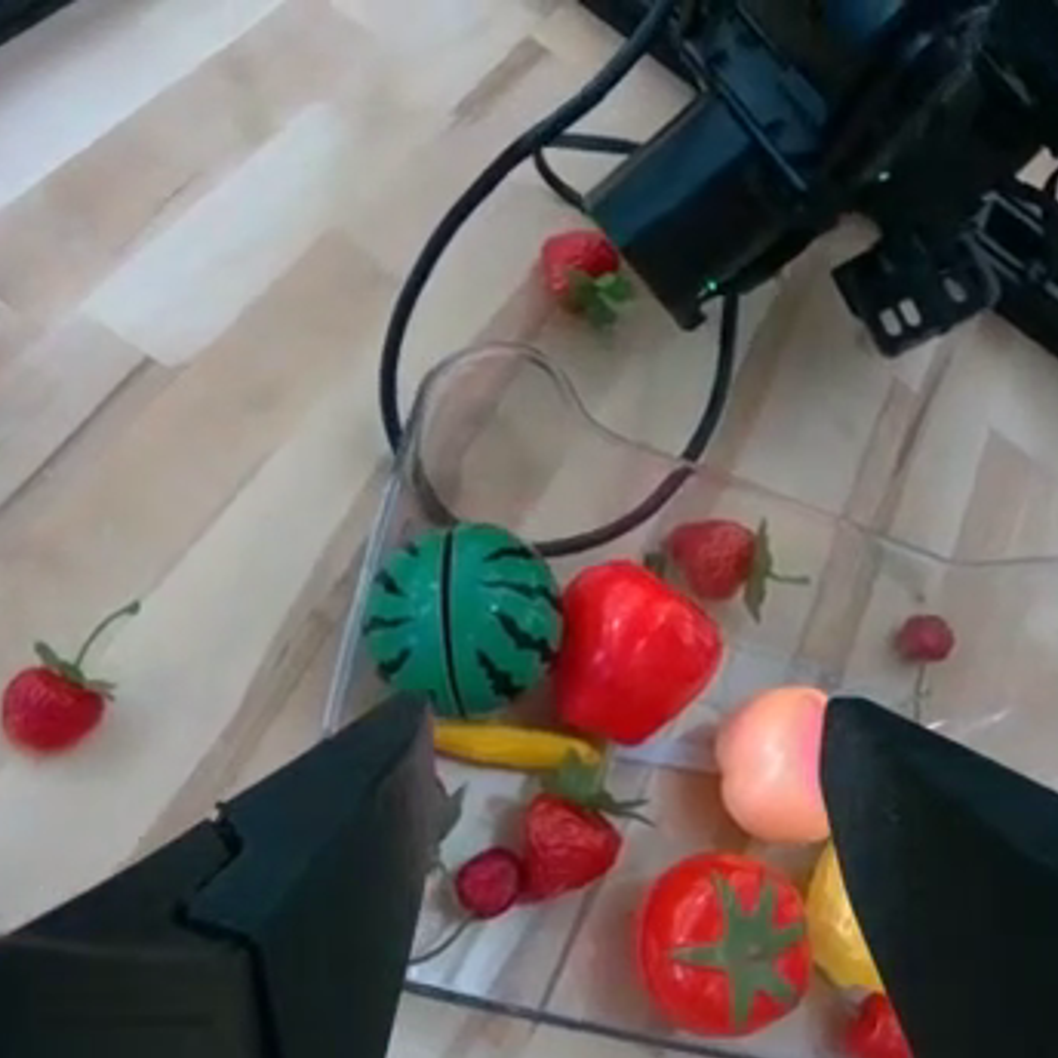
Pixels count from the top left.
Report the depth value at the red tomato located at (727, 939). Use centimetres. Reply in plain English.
From the viewpoint of this photo, the red tomato located at (727, 939) is 28.8 cm away.

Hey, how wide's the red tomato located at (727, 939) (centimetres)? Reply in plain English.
The breadth of the red tomato located at (727, 939) is about 4.9 cm.

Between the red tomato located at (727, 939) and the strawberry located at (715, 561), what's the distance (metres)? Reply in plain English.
distance from the red tomato located at (727, 939) to the strawberry located at (715, 561) is roughly 0.146 m

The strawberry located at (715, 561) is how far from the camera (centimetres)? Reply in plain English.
The camera is separated from the strawberry located at (715, 561) by 38.4 cm.

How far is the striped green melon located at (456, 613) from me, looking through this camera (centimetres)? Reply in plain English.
The depth of the striped green melon located at (456, 613) is 28.8 cm.

